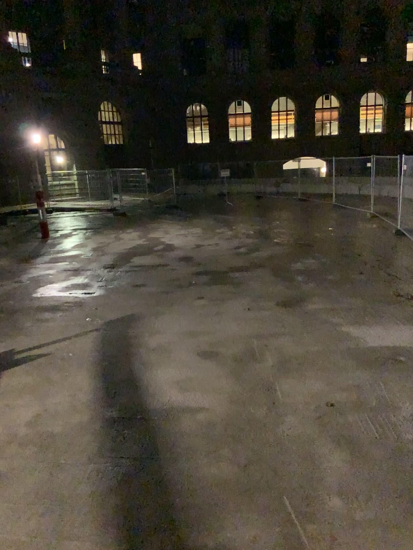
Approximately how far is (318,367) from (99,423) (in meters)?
2.11

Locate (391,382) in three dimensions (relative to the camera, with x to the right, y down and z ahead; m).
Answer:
(1.66, 1.01, 4.08)

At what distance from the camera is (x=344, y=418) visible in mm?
3598

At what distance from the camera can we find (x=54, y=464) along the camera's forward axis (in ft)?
10.7

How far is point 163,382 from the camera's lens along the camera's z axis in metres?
4.30

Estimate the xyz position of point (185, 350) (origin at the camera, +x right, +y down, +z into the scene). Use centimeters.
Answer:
(-22, 89, 498)

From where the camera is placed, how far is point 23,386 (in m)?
4.36

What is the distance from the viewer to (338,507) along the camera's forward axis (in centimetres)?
277

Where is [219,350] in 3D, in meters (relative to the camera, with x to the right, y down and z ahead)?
(0.15, 0.88, 4.95)

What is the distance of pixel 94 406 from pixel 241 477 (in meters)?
1.52

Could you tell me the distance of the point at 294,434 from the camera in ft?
11.3

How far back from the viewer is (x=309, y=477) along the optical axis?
3.02 meters

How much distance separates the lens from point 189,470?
123 inches

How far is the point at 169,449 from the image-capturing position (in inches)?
132

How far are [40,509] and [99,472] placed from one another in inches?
16.7

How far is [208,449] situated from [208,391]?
2.66 ft
